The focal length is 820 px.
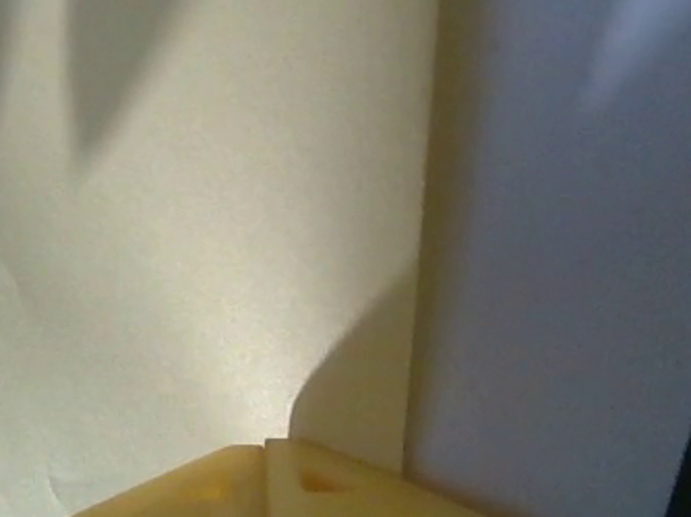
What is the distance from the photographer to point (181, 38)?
0.292 feet

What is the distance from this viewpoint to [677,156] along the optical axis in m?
0.065

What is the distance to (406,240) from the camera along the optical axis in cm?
7.9

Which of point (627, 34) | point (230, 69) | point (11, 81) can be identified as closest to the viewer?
point (627, 34)

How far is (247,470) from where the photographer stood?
83 mm

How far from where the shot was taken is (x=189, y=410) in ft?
0.337

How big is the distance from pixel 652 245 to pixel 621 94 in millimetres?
12

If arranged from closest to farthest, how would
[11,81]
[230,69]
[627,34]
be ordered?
[627,34] < [230,69] < [11,81]

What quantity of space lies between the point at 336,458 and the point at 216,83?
4.2 cm

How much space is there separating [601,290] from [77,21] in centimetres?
7.0

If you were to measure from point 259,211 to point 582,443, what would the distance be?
39 millimetres

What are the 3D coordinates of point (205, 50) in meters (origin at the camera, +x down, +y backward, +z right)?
(-0.023, -0.088, -0.015)

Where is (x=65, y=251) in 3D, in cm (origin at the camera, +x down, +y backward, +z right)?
(-0.1, -11.1, -3.9)

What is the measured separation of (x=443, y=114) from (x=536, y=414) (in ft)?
0.092

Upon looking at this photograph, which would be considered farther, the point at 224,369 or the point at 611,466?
the point at 224,369

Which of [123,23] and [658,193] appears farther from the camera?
[123,23]

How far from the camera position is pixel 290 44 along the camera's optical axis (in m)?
0.081

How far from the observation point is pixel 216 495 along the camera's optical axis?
0.079m

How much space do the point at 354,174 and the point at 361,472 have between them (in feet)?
0.097

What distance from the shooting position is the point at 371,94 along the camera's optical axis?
7.7 cm

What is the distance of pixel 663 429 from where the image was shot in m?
0.070

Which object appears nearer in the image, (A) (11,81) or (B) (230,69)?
(B) (230,69)

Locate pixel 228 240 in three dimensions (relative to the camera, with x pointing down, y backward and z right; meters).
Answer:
(-0.002, -0.092, -0.013)
